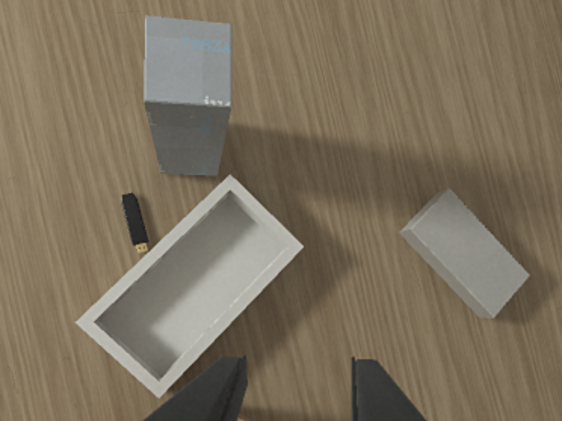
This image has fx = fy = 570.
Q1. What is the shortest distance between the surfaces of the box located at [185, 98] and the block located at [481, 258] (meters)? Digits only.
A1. 0.167

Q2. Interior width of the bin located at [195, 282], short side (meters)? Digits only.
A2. 0.064

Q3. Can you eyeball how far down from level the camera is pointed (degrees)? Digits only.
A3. 78

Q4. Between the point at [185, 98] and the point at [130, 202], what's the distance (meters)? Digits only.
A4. 0.179

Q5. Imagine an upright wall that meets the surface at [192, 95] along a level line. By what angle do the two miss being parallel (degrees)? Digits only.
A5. 88

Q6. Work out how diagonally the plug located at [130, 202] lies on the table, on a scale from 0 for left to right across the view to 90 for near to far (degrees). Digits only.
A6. 75

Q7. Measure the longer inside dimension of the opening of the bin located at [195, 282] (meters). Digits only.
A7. 0.140

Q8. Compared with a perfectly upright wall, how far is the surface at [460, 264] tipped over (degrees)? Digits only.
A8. 89

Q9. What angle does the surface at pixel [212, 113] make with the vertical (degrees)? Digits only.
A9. 0

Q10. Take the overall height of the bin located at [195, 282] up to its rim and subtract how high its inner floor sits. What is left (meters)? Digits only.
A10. 0.026

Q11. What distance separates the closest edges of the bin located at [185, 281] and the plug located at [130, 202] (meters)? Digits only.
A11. 0.005

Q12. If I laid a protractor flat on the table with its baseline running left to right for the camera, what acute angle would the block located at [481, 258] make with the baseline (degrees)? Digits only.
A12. 45

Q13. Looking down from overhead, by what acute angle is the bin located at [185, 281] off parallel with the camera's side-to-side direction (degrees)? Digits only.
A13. 46

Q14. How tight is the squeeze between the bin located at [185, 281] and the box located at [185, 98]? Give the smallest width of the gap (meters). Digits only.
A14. 0.010

